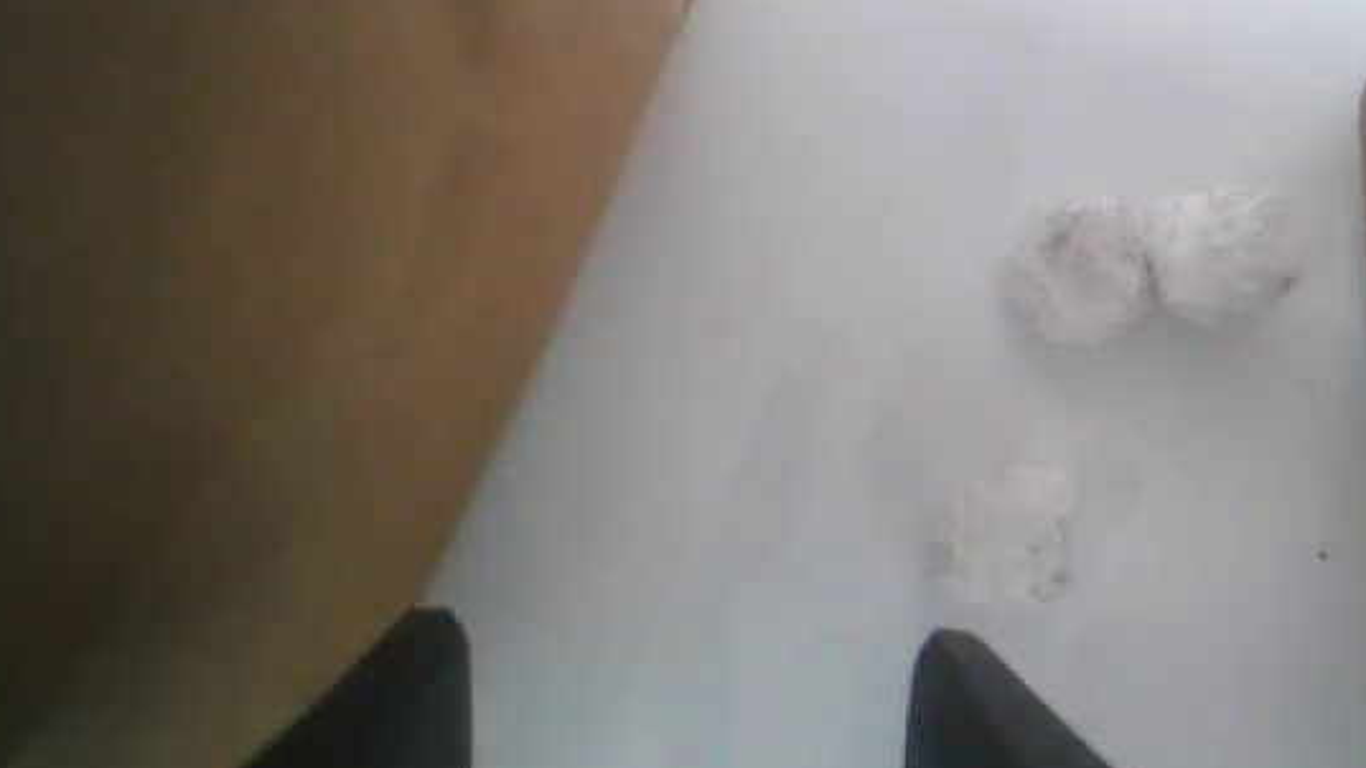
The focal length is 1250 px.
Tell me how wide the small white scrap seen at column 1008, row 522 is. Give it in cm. 1.6 centimetres
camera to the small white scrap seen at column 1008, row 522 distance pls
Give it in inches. 6.1 inches
